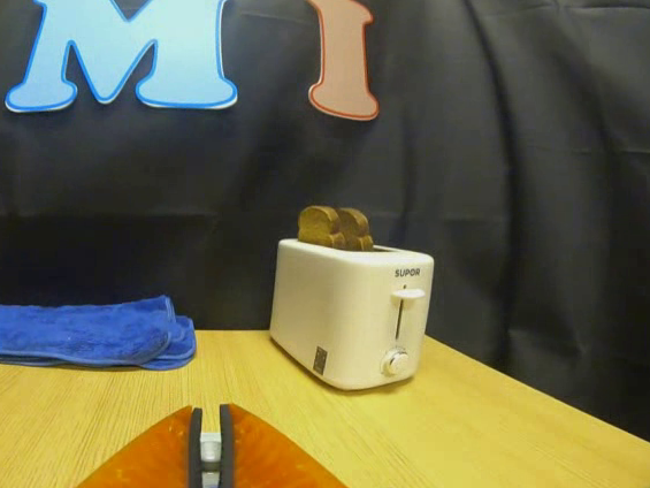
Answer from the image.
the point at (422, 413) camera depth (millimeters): 332
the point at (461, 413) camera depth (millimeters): 330
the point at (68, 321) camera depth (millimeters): 383
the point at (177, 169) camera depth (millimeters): 490
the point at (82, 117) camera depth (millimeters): 416
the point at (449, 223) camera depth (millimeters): 676
